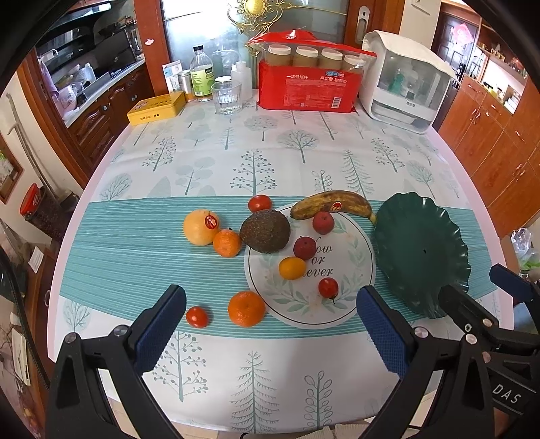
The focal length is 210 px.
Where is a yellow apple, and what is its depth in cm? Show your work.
Location: (200, 226)
Endpoints: (201, 209), (201, 246)
Span in pixels = 246 - 209 = 37 px
Physical span ≈ 5.3 cm
Depth = focal length · physical span / span in pixels = 210 · 5.3 / 37 = 30.1 cm
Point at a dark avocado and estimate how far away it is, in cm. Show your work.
Location: (266, 231)
Endpoints: (245, 220), (288, 241)
Span in pixels = √((288 - 245)² + (241 - 220)²) = 48 px
Physical span ≈ 6.5 cm
Depth = focal length · physical span / span in pixels = 210 · 6.5 / 48 = 28.4 cm
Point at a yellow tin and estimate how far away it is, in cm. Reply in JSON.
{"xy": [156, 108], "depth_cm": 48.3}
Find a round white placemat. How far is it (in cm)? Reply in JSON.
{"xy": [341, 301], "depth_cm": 27.1}
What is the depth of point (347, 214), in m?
0.344
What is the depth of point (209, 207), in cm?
34.8
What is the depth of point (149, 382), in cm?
19.9
